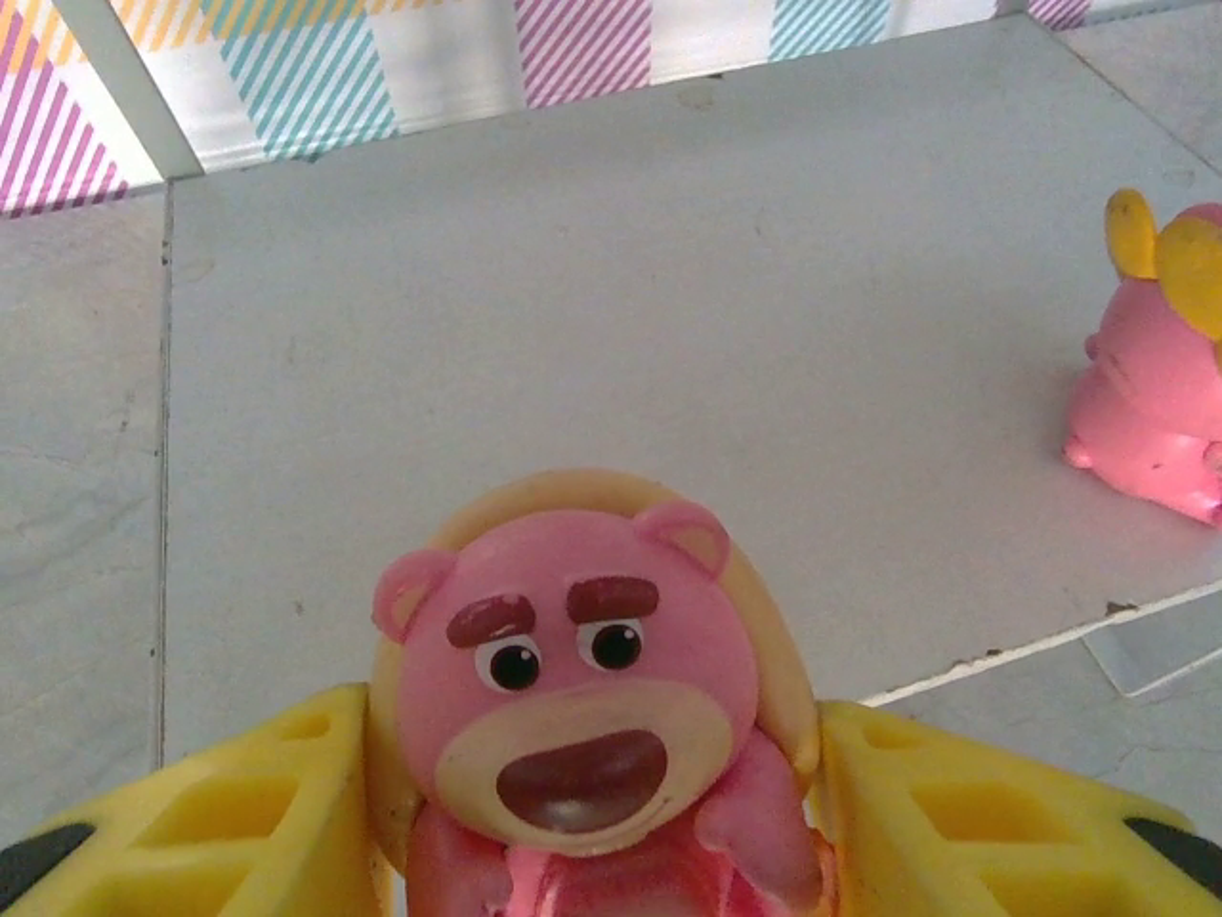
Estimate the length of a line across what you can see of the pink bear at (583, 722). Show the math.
Actual span ≈ 3.5 cm
Edges: (399, 745), (757, 702)
Apparent span = √((757 - 399)² + (745 - 702)²) = 361 px
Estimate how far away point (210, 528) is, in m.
0.16
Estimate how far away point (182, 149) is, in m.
0.22
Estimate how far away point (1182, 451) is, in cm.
13.7
